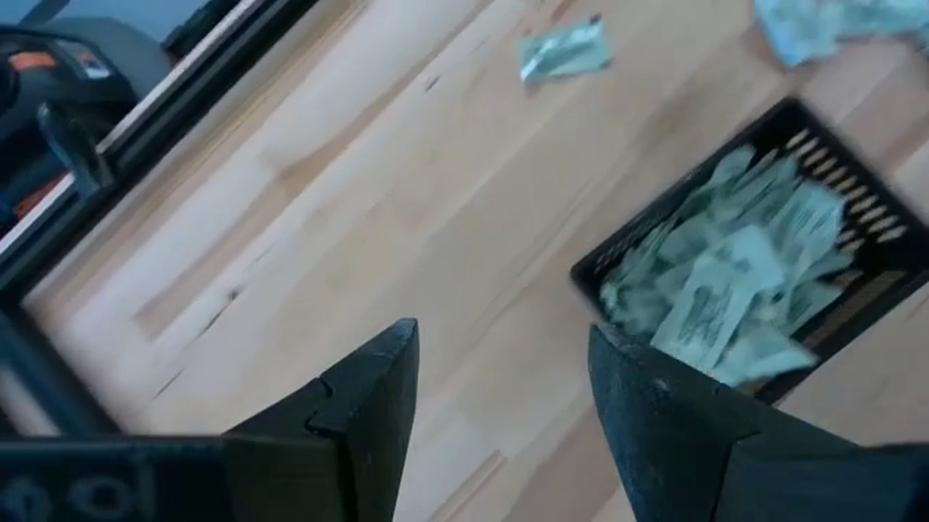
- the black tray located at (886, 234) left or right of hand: Right
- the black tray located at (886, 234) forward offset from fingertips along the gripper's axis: 14.1 centimeters
